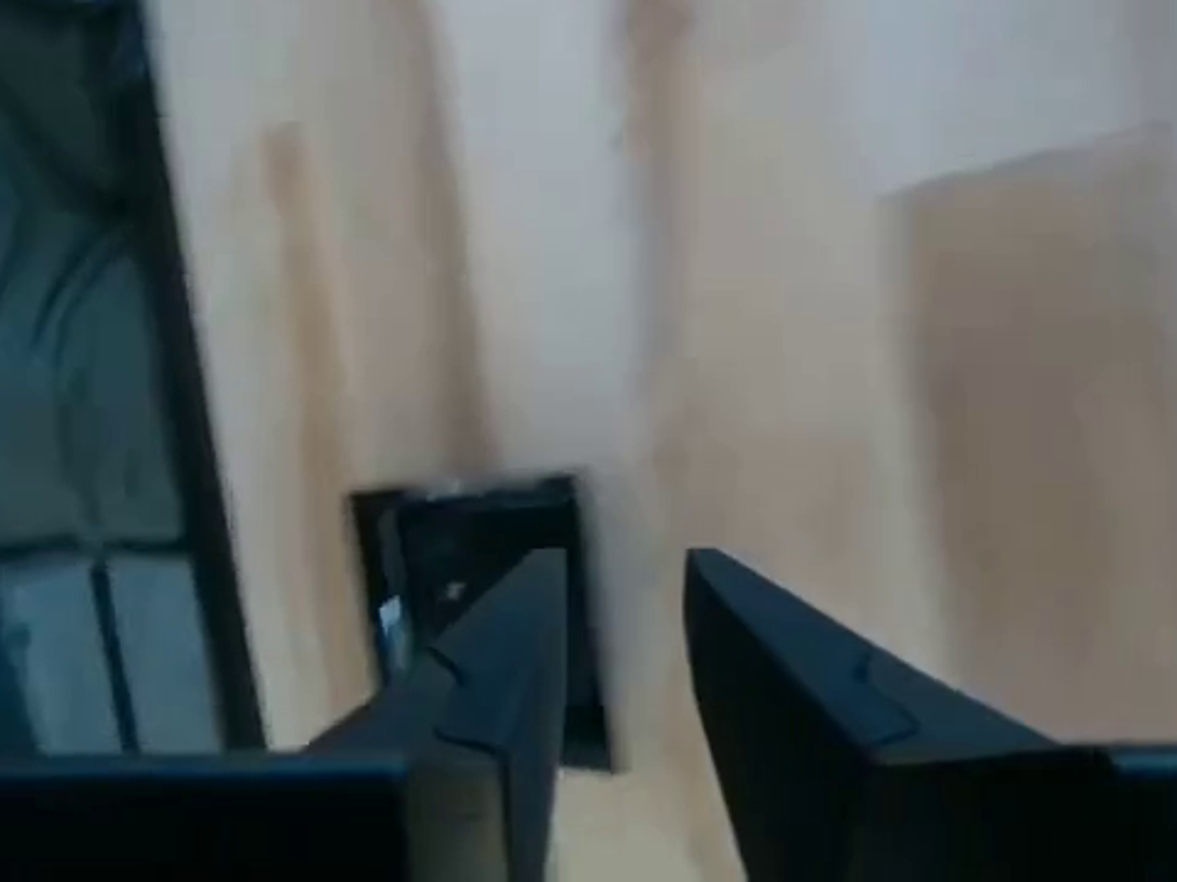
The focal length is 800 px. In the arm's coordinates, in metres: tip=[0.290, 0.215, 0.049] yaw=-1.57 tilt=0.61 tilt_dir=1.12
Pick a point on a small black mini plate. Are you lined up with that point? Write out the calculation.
Small black mini plate: pixel (449, 535)
Going straight down, the gripper lands at: (767, 512)
Gap right in the picture ≈ -0.076 m
Gap up in the picture ≈ -0.013 m
Picture right, in the arm's axes = (cos(yaw), sin(yaw)) = (cos(-1.57), sin(-1.57)) = (0.001, -1.000)
Picture up, in the arm's axes = (-sin(yaw), cos(yaw)) = (1.000, 0.001)
Move = gap right · picture right + gap up · picture up = -0.076 · (0.001, -1.000) + (-0.013) · (1.000, 0.001) = (-0.013, 0.076) m
New position = tip + move = (0.290, 0.215) + (-0.013, 0.076) = (0.277, 0.291) m
Length of the move = √((-0.013)² + 0.076²) = 0.077 m
Lined up (within 0.02 m)? 0.077 ≥ 0.02, so no
